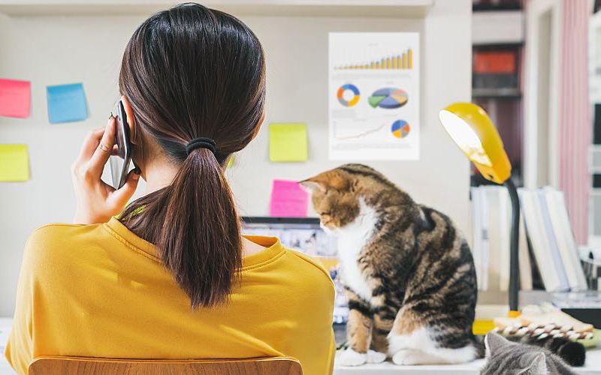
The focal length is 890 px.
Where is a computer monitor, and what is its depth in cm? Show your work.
Location: (305, 244)
Edge pixels: (244, 216), (348, 307)
Size in the image = √((348 − 244)² + (307 − 216)²) = 138 px
True size ≈ 26.8 cm
Depth = focal length × true size / size in the image = 890 × 26.8 / 138 = 172.8 cm
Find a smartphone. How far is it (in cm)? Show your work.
Location: (122, 148)
Edge pixels: (119, 188), (120, 100)
Size in the image = √((120 − 119)² + (188 − 100)²) = 88 px
True size ≈ 11.9 cm
Depth = focal length × true size / size in the image = 890 × 11.9 / 88 = 120.4 cm
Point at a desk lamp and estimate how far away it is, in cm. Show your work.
Location: (490, 167)
Edge pixels: (466, 103), (518, 314)
Size in the image = √((518 − 466)² + (314 − 103)²) = 217 px
True size ≈ 38.9 cm
Depth = focal length × true size / size in the image = 890 × 38.9 / 217 = 159.5 cm
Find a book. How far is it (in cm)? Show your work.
Location: (494, 236)
Edge pixels: (493, 186), (495, 289)
Size in the image = √((495 − 493)² + (289 − 186)²) = 103 px
True size ≈ 21.2 cm
Depth = focal length × true size / size in the image = 890 × 21.2 / 103 = 183.2 cm
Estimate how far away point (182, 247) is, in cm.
110.0
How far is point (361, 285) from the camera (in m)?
1.574
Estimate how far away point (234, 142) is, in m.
1.166
